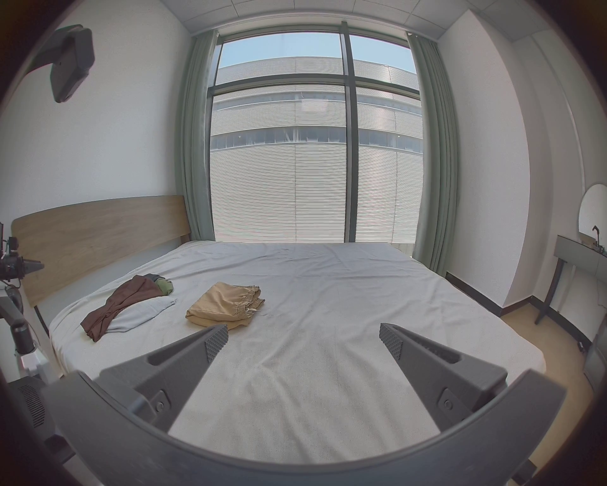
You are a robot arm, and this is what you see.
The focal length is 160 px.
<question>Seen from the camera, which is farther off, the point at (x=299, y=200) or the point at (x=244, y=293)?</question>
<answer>point at (x=299, y=200)</answer>
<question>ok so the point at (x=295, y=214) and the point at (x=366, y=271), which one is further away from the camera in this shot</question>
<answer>point at (x=295, y=214)</answer>
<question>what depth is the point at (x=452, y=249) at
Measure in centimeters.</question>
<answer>128</answer>
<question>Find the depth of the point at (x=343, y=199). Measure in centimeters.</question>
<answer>151</answer>
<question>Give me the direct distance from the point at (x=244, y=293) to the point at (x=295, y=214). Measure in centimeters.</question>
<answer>103</answer>
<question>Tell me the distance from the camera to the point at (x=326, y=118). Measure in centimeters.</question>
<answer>132</answer>
